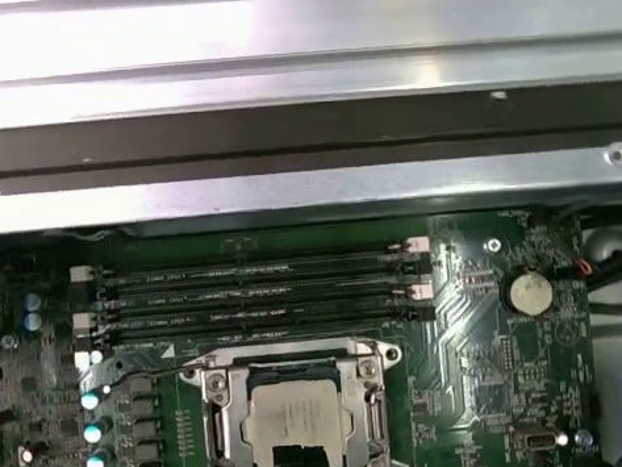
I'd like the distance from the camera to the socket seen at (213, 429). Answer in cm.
Maybe 23.0 centimeters.

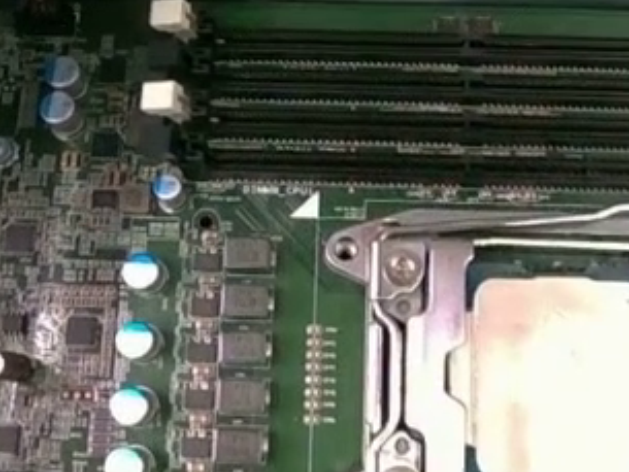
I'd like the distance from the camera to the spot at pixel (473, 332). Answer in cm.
Maybe 17.5 centimeters.

